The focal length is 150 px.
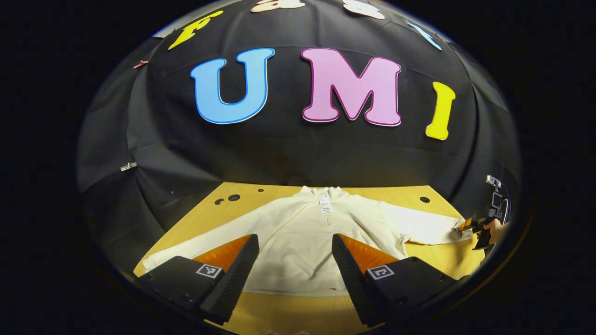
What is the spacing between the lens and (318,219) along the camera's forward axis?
436 mm

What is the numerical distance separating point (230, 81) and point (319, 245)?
0.633m

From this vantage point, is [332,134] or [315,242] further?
[332,134]

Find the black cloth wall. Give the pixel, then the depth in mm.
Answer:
[298, 153], 536 mm

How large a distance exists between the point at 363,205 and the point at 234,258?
1.560 ft

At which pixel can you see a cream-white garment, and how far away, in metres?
(302, 237), 0.361 metres

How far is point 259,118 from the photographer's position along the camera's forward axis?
457 mm

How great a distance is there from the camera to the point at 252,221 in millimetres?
432

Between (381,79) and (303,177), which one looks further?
(303,177)

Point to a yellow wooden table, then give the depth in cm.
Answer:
(409, 193), 53.2 cm

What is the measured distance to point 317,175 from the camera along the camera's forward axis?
0.593m

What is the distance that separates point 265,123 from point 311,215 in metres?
0.375

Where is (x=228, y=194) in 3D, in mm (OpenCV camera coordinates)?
(-301, 110, 589)

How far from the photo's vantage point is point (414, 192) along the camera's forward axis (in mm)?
529

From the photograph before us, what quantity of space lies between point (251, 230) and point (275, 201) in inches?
6.49

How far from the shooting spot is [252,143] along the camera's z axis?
522 millimetres

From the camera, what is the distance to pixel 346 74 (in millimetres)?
348

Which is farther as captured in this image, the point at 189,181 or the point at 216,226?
the point at 189,181

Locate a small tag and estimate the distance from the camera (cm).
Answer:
[324, 203], 51.9 cm

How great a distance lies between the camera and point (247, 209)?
0.498 metres

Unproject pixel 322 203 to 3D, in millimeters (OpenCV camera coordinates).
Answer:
(90, 129, 522)
